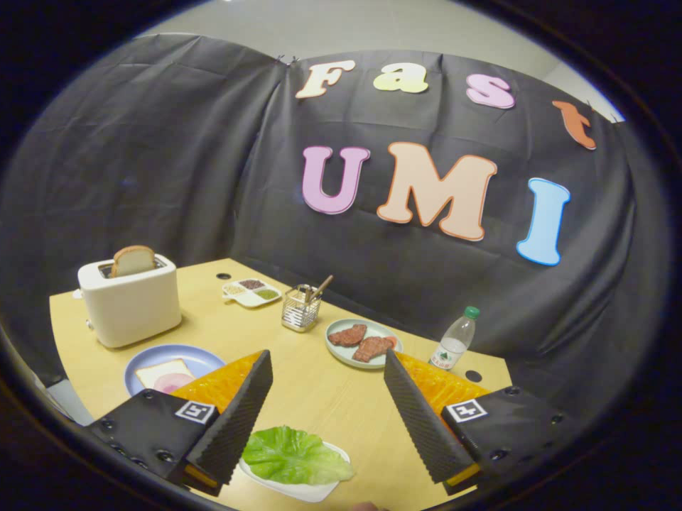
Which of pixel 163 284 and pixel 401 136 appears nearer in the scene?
pixel 163 284

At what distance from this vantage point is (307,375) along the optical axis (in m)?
0.42

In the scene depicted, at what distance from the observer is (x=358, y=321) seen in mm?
655

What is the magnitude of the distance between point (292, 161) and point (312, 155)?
10.7 cm

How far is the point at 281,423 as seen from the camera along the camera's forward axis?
28.0 cm

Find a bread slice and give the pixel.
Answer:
(133,260)

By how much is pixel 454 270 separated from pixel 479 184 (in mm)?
335

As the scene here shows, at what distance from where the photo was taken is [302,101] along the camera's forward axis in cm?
86.7

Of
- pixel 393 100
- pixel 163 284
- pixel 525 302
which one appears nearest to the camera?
pixel 163 284

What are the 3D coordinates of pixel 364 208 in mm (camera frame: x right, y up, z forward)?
(84, 193, 809)

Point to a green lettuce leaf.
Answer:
(293, 455)

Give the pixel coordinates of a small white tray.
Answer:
[302, 490]

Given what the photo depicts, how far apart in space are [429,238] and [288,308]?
1.626 ft

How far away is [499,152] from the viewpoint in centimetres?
56.7

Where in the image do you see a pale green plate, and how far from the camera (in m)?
[339, 353], 0.482 m

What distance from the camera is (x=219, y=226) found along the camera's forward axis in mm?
980

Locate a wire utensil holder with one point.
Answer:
(301,308)

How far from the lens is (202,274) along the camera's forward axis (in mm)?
751

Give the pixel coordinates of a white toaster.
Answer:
[131, 304]

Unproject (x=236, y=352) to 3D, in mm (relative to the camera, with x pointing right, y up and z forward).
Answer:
(-228, -242, 433)

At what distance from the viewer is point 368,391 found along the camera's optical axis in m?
0.40

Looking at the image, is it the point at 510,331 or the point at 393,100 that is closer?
the point at 510,331

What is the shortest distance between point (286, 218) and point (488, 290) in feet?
2.76
